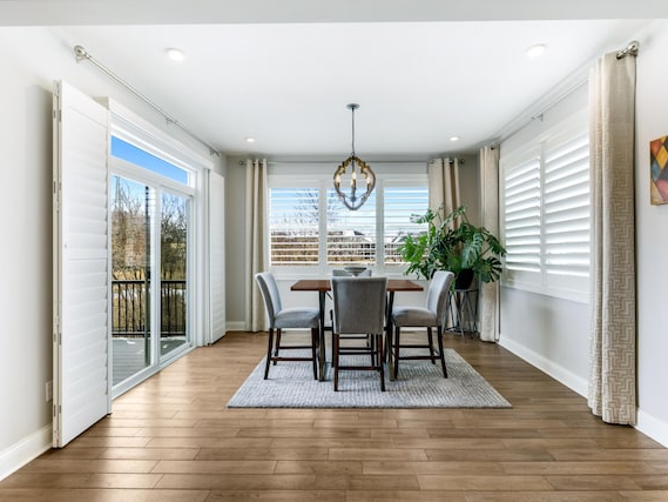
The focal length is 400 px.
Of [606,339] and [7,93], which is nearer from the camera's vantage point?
[7,93]

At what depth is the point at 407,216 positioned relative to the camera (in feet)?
18.8

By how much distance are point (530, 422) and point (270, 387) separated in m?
1.96

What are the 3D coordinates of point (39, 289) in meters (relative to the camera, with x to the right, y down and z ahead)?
(-1.69, 0.22, 2.29)

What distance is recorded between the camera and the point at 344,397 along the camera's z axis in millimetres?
3094

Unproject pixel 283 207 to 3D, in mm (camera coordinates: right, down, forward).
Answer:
(-735, -632, 5792)

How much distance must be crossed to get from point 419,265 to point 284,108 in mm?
2647

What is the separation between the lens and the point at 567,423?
2649 mm

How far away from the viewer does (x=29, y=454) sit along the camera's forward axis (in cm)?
220

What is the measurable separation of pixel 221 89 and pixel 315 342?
92.4 inches

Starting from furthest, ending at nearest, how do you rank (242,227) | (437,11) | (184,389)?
(242,227)
(184,389)
(437,11)

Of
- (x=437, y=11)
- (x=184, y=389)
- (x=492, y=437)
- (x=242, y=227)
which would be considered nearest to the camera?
(x=437, y=11)

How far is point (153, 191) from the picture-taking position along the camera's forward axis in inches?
153

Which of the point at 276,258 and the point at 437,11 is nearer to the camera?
the point at 437,11

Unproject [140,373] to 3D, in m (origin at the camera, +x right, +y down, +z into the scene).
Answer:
(-1.75, 1.10, 3.59)

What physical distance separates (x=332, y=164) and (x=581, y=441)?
4363 millimetres

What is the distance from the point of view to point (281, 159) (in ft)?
18.9

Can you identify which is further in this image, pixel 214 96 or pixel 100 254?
pixel 214 96

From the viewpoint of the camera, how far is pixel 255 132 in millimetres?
4576

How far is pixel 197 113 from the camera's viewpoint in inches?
156

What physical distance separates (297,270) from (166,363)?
2.24 m

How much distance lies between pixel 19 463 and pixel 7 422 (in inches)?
9.6

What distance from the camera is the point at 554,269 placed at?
3640 mm
